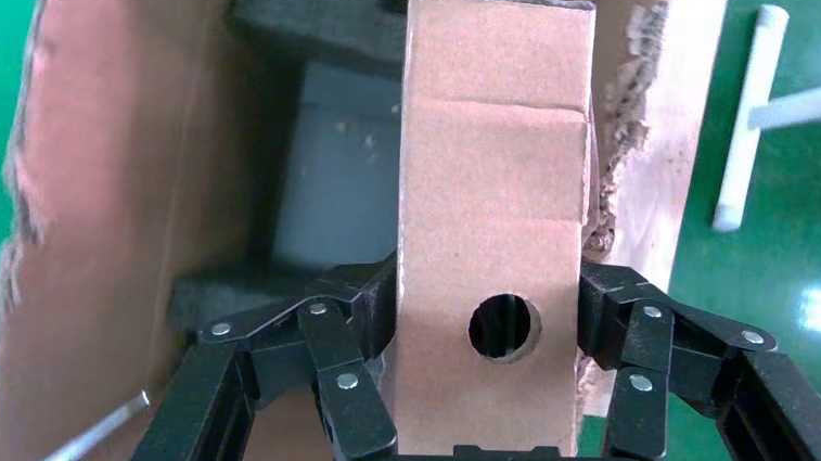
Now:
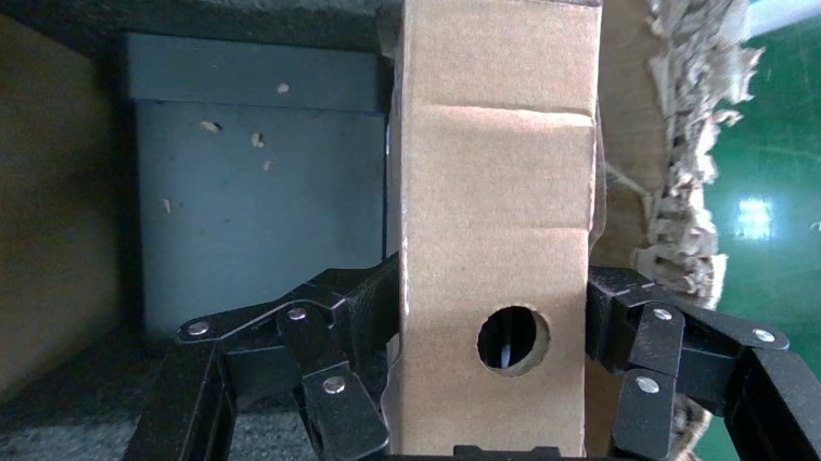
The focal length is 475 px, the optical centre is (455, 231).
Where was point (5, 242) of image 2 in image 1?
[214, 176]
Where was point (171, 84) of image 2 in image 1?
[326, 95]
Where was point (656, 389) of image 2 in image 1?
on the gripper
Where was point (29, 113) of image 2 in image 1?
[241, 101]
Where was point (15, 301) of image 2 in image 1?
[209, 214]
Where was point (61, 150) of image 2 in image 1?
[249, 126]
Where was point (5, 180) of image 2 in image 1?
[222, 139]
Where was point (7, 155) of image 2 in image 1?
[226, 124]
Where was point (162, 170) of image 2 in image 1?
[305, 150]
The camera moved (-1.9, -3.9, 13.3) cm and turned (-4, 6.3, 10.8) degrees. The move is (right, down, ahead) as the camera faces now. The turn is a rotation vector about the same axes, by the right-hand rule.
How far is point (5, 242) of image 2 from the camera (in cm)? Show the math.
Same point in image 1: (214, 176)
Lens distortion: small
Corrected for the turn = (214, 176) rotated by (4, -6.3, -10.8) degrees = (132, 192)
Parallax in x = 132 - 5 = 127 px
Pixels from centre = 132 - 455 = -323 px
Depth = (focal length * move right - pixels from centre * move ahead) / parallax = (475 * (-1.9) - (-323) * 13.3) / 127 = (-902.5 - (-4295.9)) / 127 = 3393.4 / 127 = 26.7 cm
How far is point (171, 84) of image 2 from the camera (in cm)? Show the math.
Same point in image 1: (326, 95)
Lens distortion: small
Corrected for the turn = (326, 95) rotated by (4, -6.3, -10.8) degrees = (236, 86)
Parallax in x = 236 - 171 = 65 px
Pixels from centre = 236 - 455 = -219 px
Depth = (focal length * move right - pixels from centre * move ahead) / parallax = (475 * (-1.9) - (-219) * 13.3) / 65 = (-902.5 - (-2912.7)) / 65 = 2010.2 / 65 = 30.9 cm
